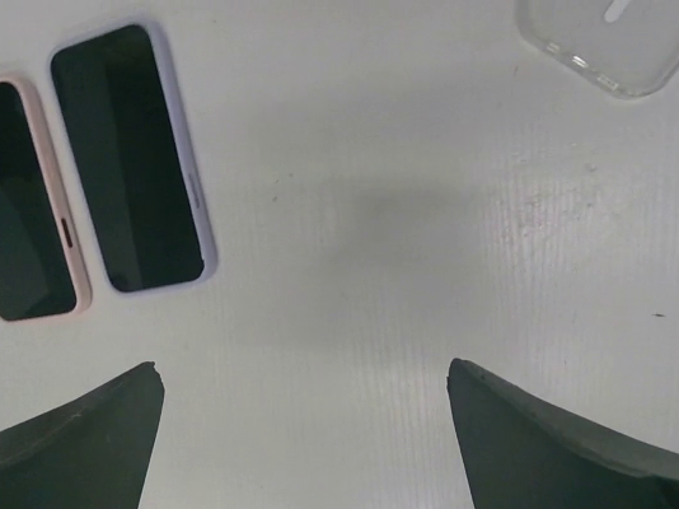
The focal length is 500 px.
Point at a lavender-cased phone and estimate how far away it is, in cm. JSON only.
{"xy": [131, 158], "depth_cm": 28.9}
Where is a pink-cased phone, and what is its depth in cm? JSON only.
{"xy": [9, 205], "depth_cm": 31.6}
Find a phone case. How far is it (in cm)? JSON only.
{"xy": [619, 43], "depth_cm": 23.1}
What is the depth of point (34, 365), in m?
0.354
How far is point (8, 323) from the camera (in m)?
0.351
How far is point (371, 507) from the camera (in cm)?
31.8
